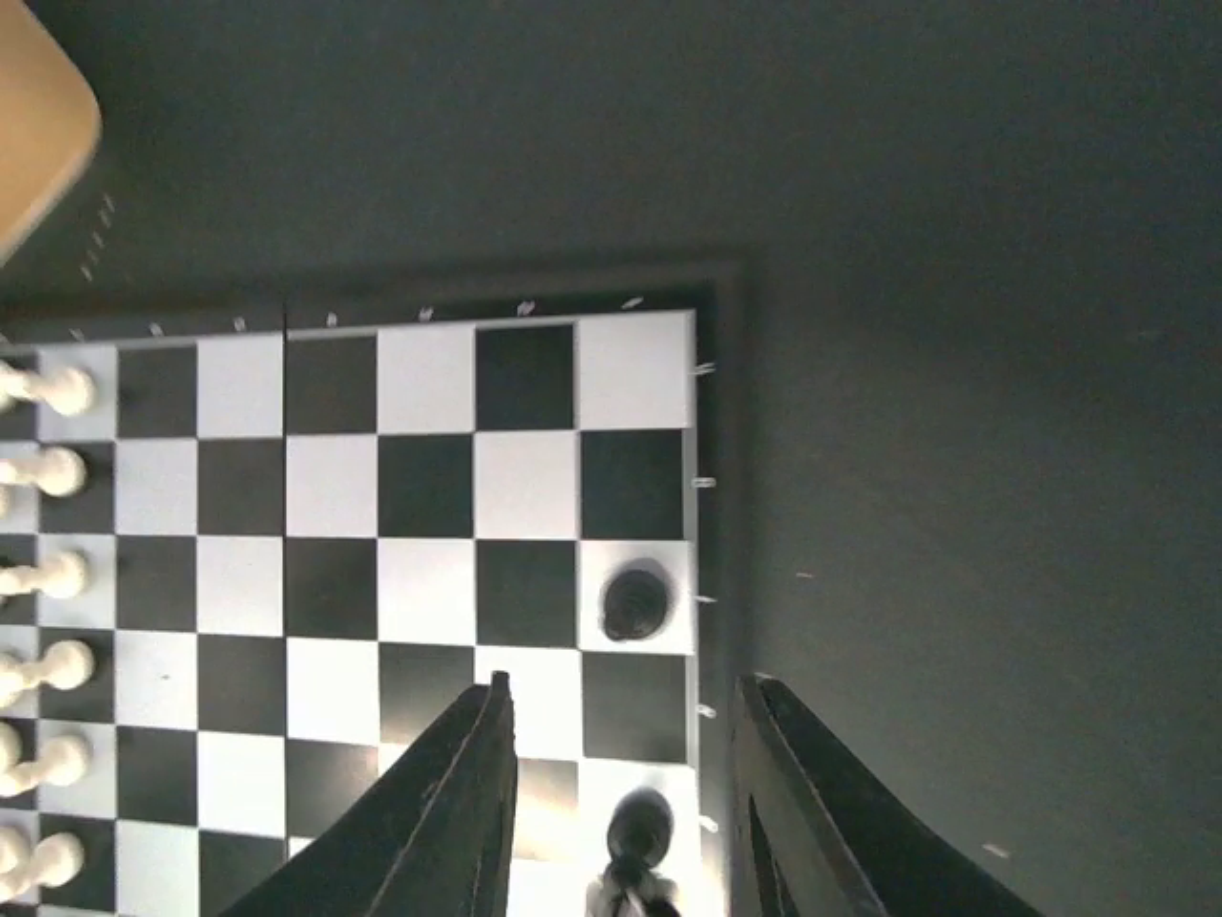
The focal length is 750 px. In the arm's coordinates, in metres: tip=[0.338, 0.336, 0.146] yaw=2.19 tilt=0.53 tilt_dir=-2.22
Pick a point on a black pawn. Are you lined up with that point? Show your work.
Black pawn: at (634, 600)
Spot straight below the gripper: (693, 600)
Offset right in the picture ≈ -0.016 m
Offset up in the picture ≈ 0.000 m
Picture right, in the arm's axes = (cos(yaw), sin(yaw)) = (cos(2.19), sin(2.19)) = (-0.580, 0.814)
Picture up, in the arm's axes = (-sin(yaw), cos(yaw)) = (-0.814, -0.580)
Move = offset right · picture right + offset up · picture up = -0.016 · (-0.580, 0.814) + 0.000 · (-0.814, -0.580) = (0.009, -0.013) m
New position = tip + move = (0.338, 0.336) + (0.009, -0.013) = (0.347, 0.323) m
Distance to move = √(0.009² + (-0.013)²) = 0.016 m
Lined up (within 0.02 m)? 0.016 < 0.02, so yes
